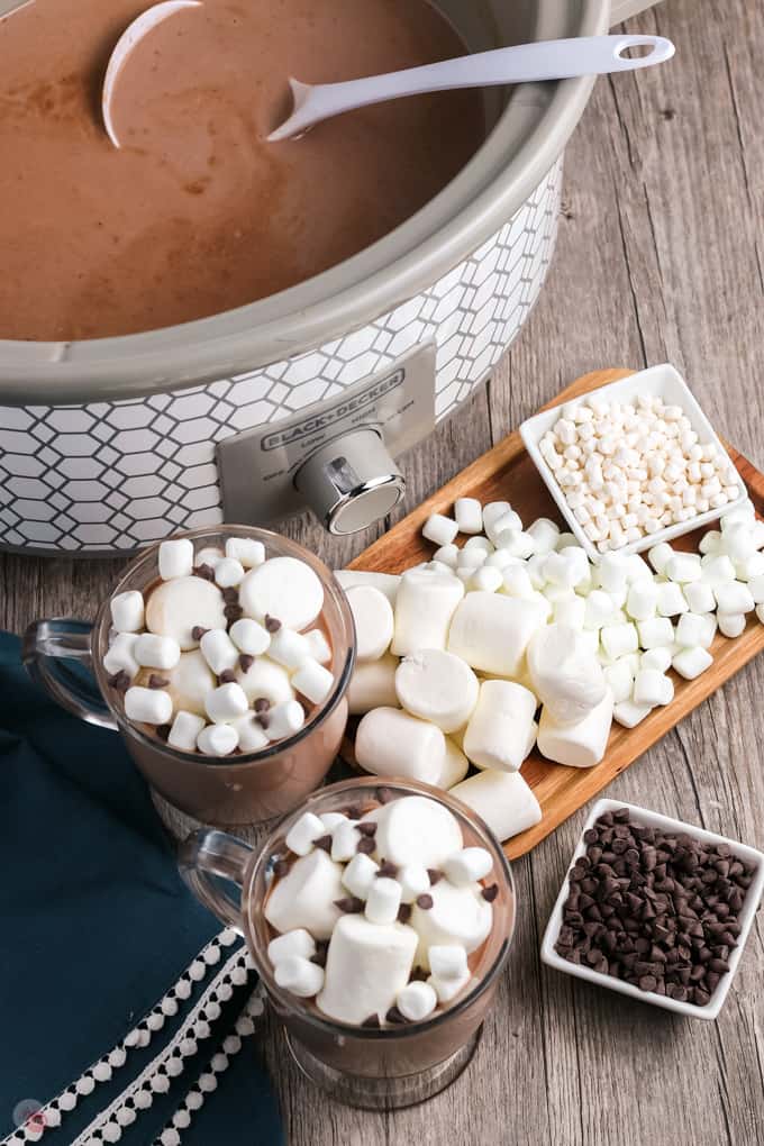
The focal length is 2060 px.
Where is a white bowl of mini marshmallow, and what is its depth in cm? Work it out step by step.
Position in the image: (633, 462)
Opposite edges: (525, 444), (743, 482)
Span in pixels = sqrt((743 - 525)^2 + (482 - 444)^2) = 221 px
Real span: about 9.0 cm
Distance from the camera = focal length * real span / span in pixels = 2060 * 9.0 / 221 = 83.9 cm
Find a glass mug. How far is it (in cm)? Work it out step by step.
Position in the image: (328, 1038)
Opposite edges: (223, 833), (452, 1080)
Span in pixels = sqrt((452 - 223)^2 + (1080 - 833)^2) = 337 px
Real span: about 11.7 cm
Distance from the camera = focal length * real span / span in pixels = 2060 * 11.7 / 337 = 71.5 cm
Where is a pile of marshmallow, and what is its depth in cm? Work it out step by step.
Position in the image: (379, 912)
Opposite edges: (297, 994), (460, 827)
Span in pixels = sqrt((460 - 297)^2 + (994 - 827)^2) = 233 px
Real span: about 7.7 cm
Distance from the camera = focal length * real span / span in pixels = 2060 * 7.7 / 233 = 68.1 cm
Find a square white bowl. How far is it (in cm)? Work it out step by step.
Position in the image: (628, 392)
Opposite edges: (540, 474), (712, 426)
Span in pixels = sqrt((712 - 540)^2 + (474 - 426)^2) = 179 px
Real span: about 7.4 cm
Distance from the camera = focal length * real span / span in pixels = 2060 * 7.4 / 179 = 85.2 cm
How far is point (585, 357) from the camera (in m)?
0.909
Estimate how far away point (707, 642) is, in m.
0.819
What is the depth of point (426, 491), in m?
0.877
